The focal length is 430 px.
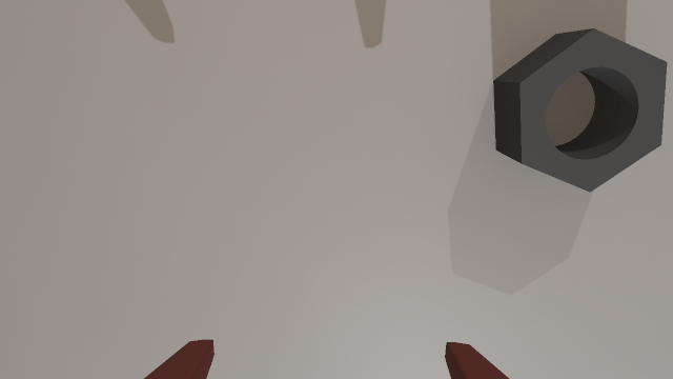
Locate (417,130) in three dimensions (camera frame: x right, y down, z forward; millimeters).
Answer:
(26, -19, 138)

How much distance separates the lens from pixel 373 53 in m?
0.132

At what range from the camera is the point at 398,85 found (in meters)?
0.134

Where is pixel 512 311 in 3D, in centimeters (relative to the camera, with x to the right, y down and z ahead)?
(6.4, 4.4, 15.6)

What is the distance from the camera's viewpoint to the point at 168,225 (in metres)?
0.147

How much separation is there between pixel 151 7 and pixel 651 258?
18.4cm

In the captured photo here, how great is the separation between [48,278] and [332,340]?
0.341 ft

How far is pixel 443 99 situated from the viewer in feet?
0.444

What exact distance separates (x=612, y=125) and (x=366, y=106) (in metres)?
0.073

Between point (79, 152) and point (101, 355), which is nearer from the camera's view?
point (79, 152)

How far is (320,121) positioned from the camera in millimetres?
137

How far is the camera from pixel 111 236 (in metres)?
0.148

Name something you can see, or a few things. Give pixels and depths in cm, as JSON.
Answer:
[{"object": "nut", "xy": [611, 122], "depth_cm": 12.7}]

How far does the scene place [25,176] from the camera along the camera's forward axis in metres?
0.142

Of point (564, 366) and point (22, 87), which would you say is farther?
point (564, 366)

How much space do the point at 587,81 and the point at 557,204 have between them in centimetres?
4.0

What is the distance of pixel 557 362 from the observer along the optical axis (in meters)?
0.162
